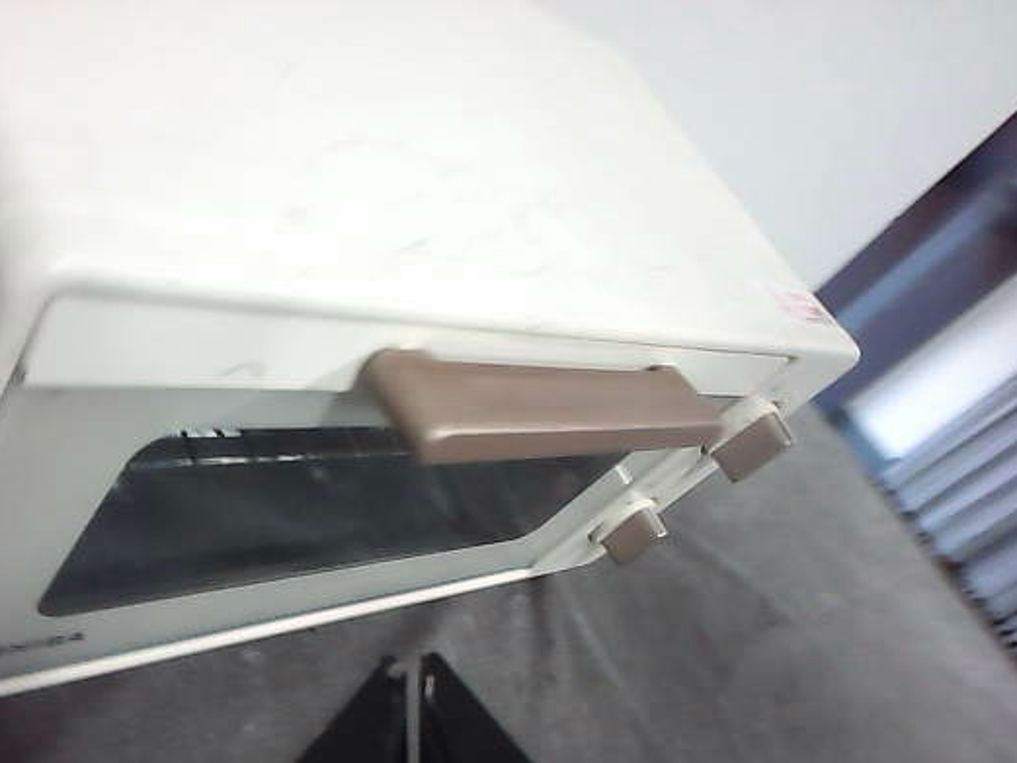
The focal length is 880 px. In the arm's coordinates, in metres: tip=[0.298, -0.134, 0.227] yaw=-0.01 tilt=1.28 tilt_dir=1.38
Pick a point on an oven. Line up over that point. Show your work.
Oven: at (362, 291)
Where the gripper would land: below the picture
Offset right in the picture ~ -0.018 m
Offset up in the picture ~ 0.080 m
Picture right, in the arm's axes = (cos(yaw), sin(yaw)) = (cos(-0.01), sin(-0.01)) = (1.000, -0.010)
Picture up, in the arm's axes = (-sin(yaw), cos(yaw)) = (0.010, 1.000)
Move = offset right * picture right + offset up * picture up = -0.018 * (1.000, -0.010) + 0.080 * (0.010, 1.000) = (-0.017, 0.080) m
Target = tip + move = (0.298, -0.134) + (-0.017, 0.080) = (0.281, -0.054) m
Distance to move = sqrt((-0.017)**2 + 0.080**2) = 0.082 m
Lined up before moving (within 0.02 m)? 0.082 >= 0.02, so no
